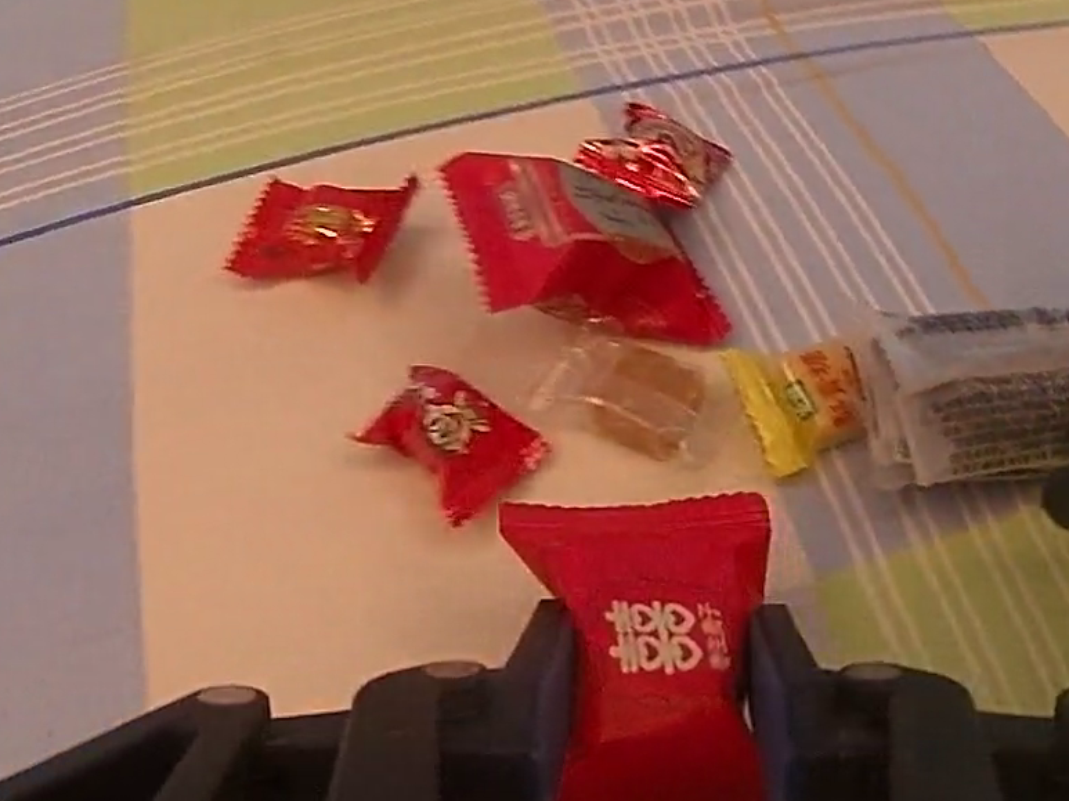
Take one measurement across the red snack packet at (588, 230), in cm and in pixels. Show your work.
Physical span ≈ 3.4 cm
Edges: (573, 318), (598, 177)
Apparent span = √((598 − 573)² + (318 − 177)²) = 143 px
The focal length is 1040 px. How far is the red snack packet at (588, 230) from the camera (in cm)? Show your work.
Depth = focal length × physical span ÷ apparent span = 1040 × 3.4 ÷ 143 = 24.7 cm
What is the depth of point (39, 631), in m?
0.200
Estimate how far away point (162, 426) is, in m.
0.236
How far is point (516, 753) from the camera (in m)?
0.095
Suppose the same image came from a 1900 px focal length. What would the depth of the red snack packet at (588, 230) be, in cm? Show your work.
Depth = focal length × physical span ÷ apparent span = 1900 × 3.4 ÷ 143 = 45.2 cm
